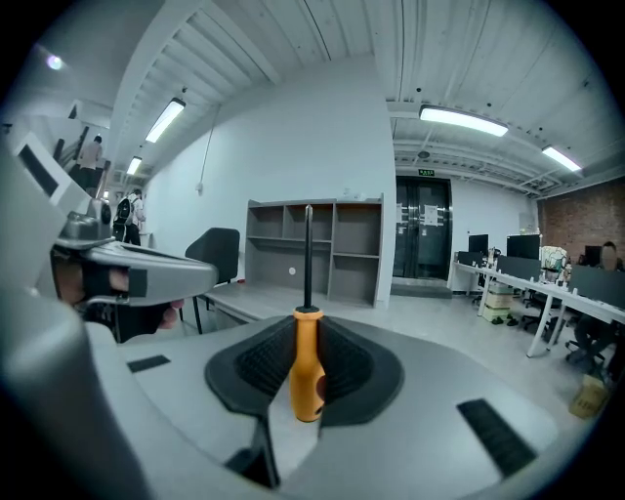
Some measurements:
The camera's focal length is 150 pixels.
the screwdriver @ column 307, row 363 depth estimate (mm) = 97
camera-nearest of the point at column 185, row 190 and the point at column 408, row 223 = point at column 185, row 190
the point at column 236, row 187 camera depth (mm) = 1215
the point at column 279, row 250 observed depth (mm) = 1054
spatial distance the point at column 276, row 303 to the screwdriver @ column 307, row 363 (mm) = 698
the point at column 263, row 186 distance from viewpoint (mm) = 1103
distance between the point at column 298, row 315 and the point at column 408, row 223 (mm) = 3681
